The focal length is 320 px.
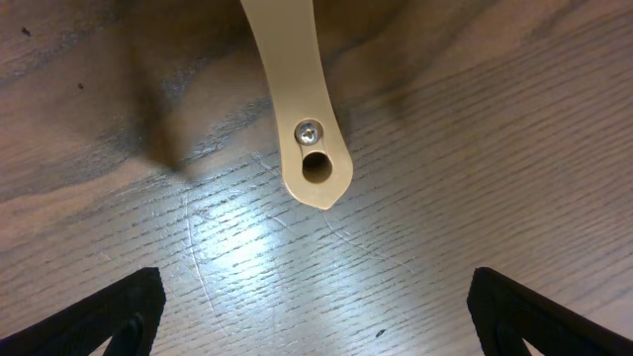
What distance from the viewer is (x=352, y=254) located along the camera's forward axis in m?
0.146

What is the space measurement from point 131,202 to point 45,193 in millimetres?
29

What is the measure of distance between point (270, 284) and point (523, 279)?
0.132 m

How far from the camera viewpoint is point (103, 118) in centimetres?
10.9

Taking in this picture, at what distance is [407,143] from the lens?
0.418ft

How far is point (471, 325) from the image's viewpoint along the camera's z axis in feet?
0.581

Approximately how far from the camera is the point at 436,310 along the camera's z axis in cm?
16.8

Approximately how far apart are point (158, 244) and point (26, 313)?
67mm

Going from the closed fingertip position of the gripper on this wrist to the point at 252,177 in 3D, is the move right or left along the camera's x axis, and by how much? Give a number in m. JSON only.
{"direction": "left", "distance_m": 0.023}

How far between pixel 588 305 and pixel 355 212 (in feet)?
0.523

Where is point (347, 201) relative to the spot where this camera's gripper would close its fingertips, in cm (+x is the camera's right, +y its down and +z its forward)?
(1.4, -2.5, 4.0)

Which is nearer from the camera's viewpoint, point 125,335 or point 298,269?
point 125,335

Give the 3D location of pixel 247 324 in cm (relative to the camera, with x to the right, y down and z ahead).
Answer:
(-3.2, 7.2, 15.5)

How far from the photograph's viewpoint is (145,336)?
3.43 inches

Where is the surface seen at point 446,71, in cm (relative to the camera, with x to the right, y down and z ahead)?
(4.9, -3.9, 11.8)

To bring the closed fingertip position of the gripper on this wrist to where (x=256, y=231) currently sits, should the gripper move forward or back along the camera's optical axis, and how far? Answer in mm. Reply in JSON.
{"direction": "forward", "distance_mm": 40}

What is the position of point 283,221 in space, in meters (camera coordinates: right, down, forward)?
(-0.013, 0.019, 0.134)

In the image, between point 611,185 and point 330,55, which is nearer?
point 330,55

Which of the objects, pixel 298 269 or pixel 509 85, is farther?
pixel 298 269

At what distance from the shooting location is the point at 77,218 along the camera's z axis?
122 mm

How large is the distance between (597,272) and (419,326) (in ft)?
0.334

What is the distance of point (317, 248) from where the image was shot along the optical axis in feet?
0.466

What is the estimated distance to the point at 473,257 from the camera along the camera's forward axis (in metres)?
0.156

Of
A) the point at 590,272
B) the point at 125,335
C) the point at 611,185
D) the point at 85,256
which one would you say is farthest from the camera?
the point at 590,272

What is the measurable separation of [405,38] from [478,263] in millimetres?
115

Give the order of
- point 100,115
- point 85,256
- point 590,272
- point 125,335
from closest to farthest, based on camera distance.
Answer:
point 125,335
point 100,115
point 85,256
point 590,272

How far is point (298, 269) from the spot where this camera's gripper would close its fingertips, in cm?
5.1
